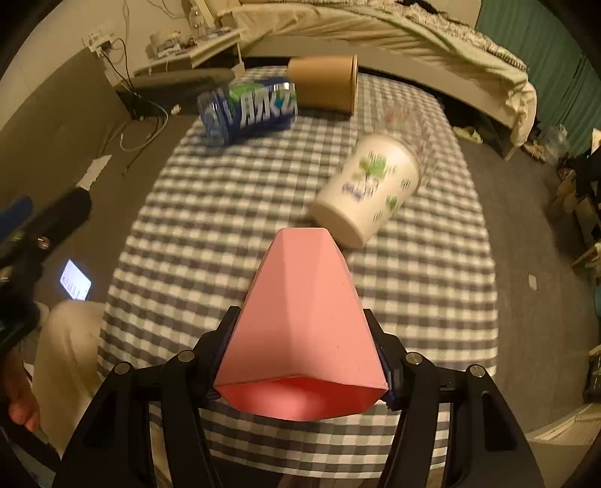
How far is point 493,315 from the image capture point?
6.55 inches

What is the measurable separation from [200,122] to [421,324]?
1.197 feet

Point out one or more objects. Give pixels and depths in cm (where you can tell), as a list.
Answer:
- white paper cup [368,187]: 15.6 cm
- pink cup [300,319]

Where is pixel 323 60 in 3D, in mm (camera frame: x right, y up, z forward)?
(30, 247, 220)

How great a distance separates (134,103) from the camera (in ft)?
1.957

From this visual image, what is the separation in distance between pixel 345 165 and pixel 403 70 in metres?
1.261

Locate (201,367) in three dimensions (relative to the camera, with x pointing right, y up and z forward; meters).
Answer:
(-0.034, -0.040, 0.069)

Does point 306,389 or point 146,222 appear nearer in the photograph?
point 306,389

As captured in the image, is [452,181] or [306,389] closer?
[306,389]

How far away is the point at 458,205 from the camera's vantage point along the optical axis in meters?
0.219

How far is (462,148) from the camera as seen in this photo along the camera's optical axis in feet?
3.360

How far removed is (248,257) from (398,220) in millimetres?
146

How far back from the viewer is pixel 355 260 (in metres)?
0.194

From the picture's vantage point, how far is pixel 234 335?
0.266ft

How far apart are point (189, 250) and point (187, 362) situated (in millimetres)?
148

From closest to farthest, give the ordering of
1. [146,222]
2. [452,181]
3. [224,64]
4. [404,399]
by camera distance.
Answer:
[404,399]
[146,222]
[452,181]
[224,64]

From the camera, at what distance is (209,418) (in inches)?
5.42

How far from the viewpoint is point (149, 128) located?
0.606m
